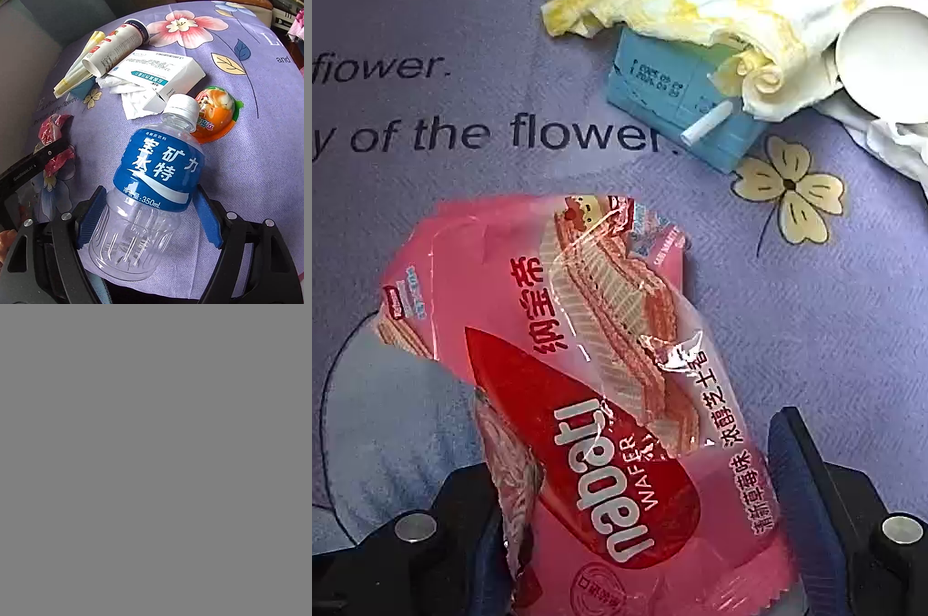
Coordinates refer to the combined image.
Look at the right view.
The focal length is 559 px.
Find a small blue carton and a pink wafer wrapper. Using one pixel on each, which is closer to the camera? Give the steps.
Small blue carton: at (671, 95), depth ≈ 15.5 cm
Pink wafer wrapper: at (608, 419), depth ≈ 10.0 cm
Compare the depths: 10.0 < 15.5
Answer: pink wafer wrapper
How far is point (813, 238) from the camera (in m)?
0.171
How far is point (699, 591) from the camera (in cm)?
9.9
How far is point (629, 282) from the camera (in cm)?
11.1
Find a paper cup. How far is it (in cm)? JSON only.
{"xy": [909, 47], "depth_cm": 15.2}
